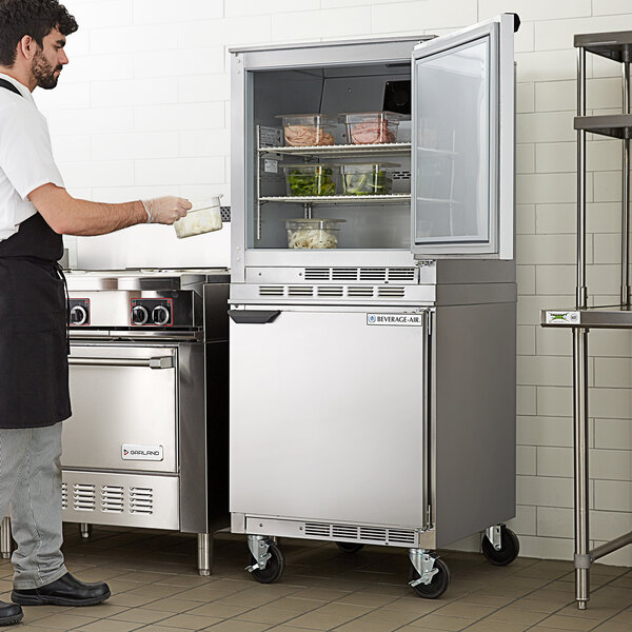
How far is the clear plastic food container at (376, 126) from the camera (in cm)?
421.1
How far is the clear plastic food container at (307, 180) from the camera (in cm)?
434.4
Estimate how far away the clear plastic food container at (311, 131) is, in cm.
425.8
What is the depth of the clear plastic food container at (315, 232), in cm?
428.1
